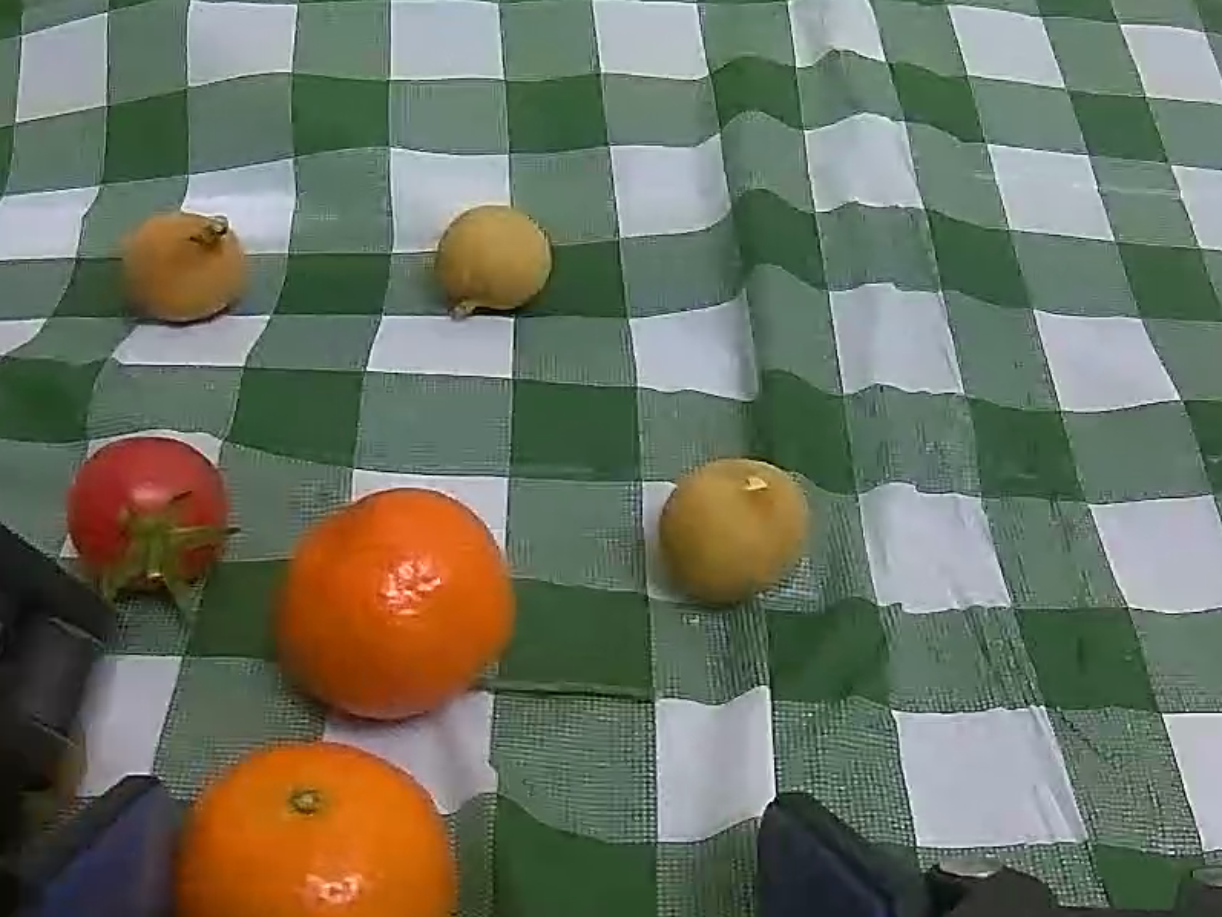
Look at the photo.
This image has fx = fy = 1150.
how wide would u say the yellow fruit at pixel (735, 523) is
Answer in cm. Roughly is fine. Around 3 centimeters.
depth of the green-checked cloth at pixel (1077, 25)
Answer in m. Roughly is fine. Around 0.30 meters.
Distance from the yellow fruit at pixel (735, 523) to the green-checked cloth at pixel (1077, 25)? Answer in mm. Around 230 millimeters.
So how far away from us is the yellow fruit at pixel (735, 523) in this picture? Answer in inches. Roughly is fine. Around 8 inches.
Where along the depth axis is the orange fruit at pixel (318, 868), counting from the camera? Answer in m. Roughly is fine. Around 0.14 meters.
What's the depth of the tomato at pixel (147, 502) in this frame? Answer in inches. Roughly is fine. Around 8 inches.
